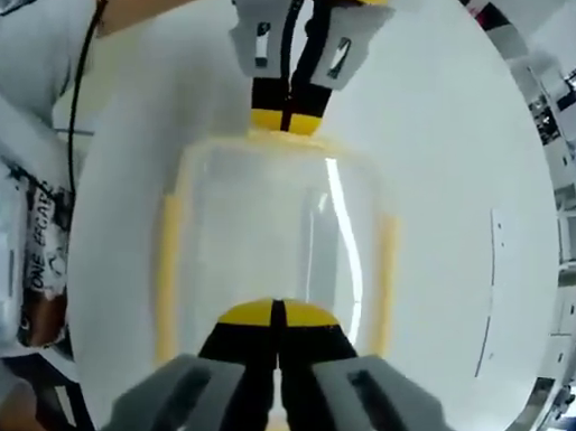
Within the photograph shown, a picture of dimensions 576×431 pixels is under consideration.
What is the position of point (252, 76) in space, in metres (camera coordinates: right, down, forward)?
(-0.019, -0.078, 0.114)

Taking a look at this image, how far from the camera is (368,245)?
0.226 metres

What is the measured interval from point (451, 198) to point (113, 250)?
397mm

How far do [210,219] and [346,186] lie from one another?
0.447ft

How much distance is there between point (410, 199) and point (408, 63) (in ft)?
0.829

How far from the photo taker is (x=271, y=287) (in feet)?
0.662

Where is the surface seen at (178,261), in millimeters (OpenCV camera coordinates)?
(-95, 42, 189)

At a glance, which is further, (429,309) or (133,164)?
(429,309)

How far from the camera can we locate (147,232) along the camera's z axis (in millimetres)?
188

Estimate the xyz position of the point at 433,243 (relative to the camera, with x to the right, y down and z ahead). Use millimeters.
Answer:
(174, 36, 243)

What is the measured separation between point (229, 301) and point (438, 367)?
11.44 inches

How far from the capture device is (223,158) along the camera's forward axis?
0.697 ft

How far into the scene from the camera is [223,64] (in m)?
0.231

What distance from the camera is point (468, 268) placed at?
0.252 m

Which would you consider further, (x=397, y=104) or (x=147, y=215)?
(x=397, y=104)

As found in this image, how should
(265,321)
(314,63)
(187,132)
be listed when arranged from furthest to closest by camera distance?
(187,132)
(314,63)
(265,321)

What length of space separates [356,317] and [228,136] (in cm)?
22.0

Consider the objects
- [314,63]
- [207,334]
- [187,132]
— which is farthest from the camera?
[187,132]

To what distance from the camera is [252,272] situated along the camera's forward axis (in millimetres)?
201

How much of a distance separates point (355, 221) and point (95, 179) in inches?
10.74

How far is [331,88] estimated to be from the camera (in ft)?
0.405

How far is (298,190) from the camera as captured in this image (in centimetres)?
22.1

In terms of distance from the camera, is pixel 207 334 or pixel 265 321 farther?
pixel 207 334
